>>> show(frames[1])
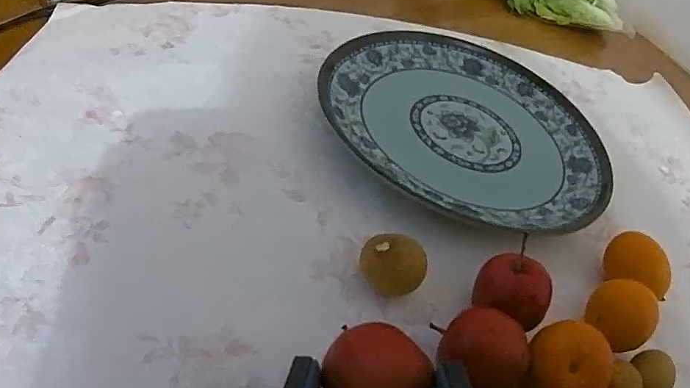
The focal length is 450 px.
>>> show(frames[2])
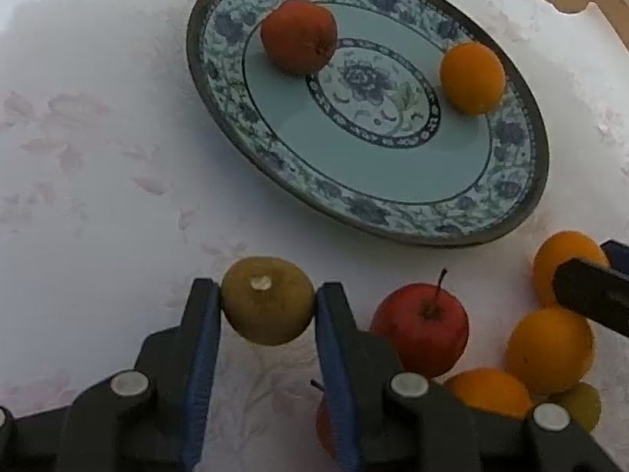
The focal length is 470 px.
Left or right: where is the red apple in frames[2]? right
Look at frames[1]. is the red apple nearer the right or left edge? right
